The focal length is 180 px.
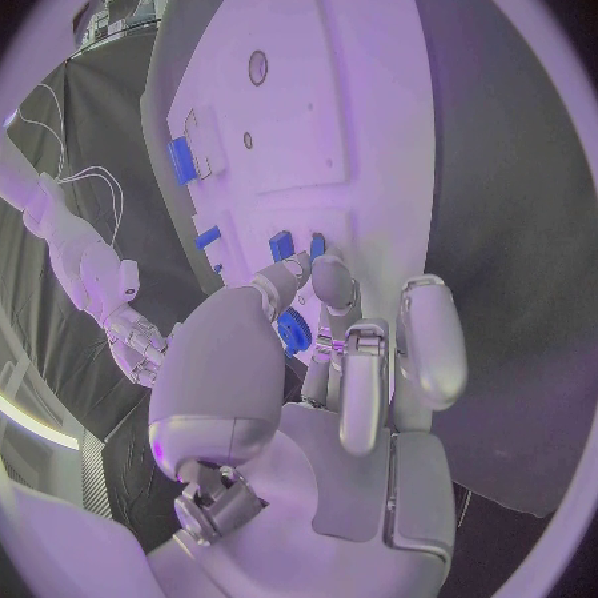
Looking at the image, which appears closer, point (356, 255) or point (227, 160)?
point (356, 255)

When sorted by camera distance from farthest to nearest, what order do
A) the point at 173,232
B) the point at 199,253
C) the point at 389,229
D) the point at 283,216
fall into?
the point at 173,232
the point at 199,253
the point at 283,216
the point at 389,229

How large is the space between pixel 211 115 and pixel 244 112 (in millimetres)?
71

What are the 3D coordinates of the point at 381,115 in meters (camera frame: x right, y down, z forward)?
(0.045, -0.079, 0.073)

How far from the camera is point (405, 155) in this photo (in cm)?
7.6

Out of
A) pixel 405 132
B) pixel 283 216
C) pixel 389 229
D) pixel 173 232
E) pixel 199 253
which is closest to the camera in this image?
pixel 405 132

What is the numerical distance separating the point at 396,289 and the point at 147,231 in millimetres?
1099

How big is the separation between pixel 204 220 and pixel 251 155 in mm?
197

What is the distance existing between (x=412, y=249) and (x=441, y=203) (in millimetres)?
29

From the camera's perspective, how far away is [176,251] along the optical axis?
88.6 cm

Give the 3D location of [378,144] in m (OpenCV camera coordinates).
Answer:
(0.045, -0.070, 0.083)

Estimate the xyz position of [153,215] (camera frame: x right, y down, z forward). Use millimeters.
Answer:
(-760, -357, 732)

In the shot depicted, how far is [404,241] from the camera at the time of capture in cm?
10.0

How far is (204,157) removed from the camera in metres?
0.176

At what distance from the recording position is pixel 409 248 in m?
0.100

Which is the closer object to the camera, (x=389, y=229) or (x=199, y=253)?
(x=389, y=229)

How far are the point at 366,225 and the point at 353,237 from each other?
0.013 meters

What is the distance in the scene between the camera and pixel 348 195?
0.111 meters

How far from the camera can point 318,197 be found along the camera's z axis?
0.416 feet

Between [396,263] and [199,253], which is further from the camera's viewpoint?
[199,253]

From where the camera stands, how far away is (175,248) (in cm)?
87.6

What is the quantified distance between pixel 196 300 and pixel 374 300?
1192 millimetres

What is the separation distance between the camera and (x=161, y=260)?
32.82 inches
